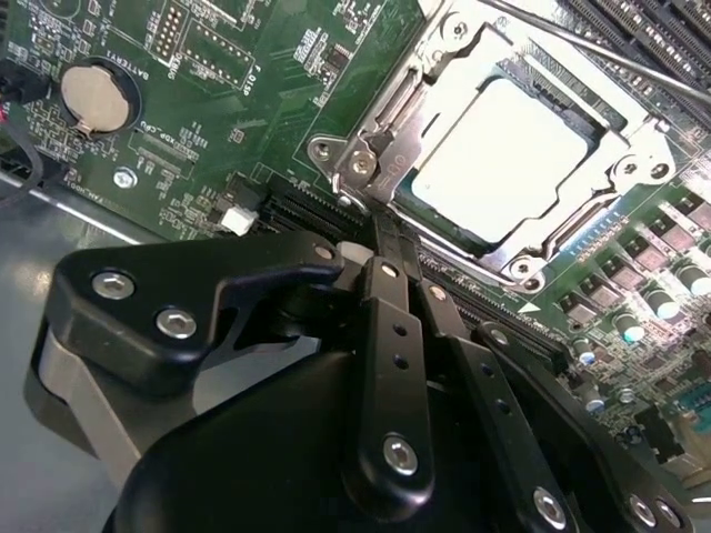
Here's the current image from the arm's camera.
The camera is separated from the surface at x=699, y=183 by 143 mm.
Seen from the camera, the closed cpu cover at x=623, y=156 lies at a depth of 135 mm.
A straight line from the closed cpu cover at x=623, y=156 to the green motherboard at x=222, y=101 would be 125 mm long.
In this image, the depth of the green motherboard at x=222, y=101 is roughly 136 mm.
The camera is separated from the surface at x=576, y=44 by 121 mm.
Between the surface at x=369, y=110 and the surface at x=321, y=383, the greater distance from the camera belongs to the surface at x=369, y=110.
